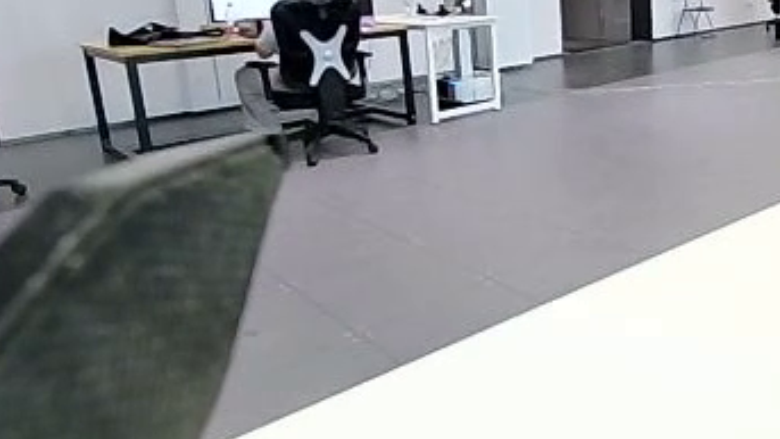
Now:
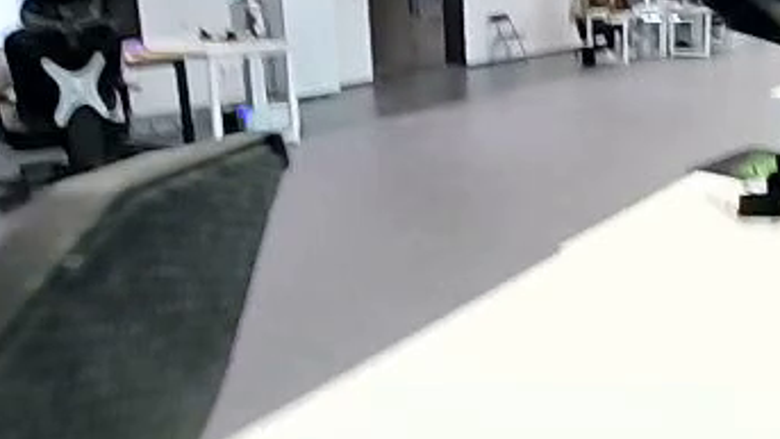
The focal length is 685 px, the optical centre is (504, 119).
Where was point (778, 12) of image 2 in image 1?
moved
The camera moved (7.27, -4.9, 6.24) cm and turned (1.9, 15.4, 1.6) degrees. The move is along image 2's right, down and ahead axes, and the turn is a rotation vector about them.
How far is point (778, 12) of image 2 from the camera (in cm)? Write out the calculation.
In image 1: it moved, so can't triangulate
Estimated depth ~ 16.9 cm
